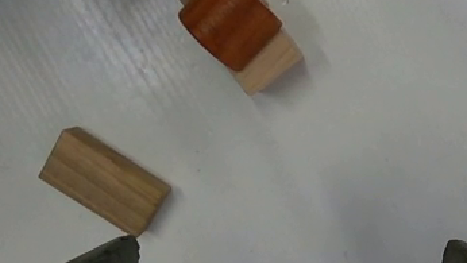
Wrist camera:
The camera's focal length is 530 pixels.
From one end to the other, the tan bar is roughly 61 millimeters.
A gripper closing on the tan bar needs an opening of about 33 millimeters.
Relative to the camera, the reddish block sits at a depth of 216 millimeters.
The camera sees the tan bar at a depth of 267 millimeters.
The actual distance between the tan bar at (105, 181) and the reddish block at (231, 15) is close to 110 millimeters.
